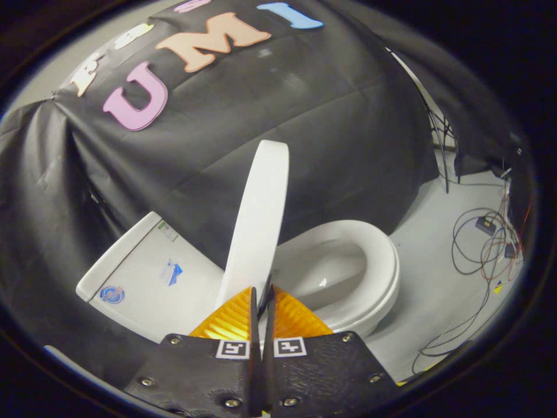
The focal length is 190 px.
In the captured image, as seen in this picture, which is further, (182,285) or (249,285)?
(182,285)

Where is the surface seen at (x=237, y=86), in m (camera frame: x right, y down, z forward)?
(-0.126, -0.485, 0.511)

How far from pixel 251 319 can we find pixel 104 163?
3.131ft

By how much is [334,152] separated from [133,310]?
0.755 m

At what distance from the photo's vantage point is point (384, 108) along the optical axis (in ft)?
1.740

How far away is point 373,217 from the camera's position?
2.436 feet

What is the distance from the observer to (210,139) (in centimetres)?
60.3

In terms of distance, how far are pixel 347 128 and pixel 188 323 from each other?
2.616 ft

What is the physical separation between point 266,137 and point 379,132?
42.0 centimetres

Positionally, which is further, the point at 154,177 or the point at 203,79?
the point at 154,177

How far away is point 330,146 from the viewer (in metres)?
0.610

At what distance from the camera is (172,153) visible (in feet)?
2.039

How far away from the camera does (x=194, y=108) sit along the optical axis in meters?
0.545

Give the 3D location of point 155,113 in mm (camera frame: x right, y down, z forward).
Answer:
(-464, -440, 539)

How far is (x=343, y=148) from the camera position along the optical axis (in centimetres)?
61.3

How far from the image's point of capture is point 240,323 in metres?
0.085

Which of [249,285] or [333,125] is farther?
[333,125]
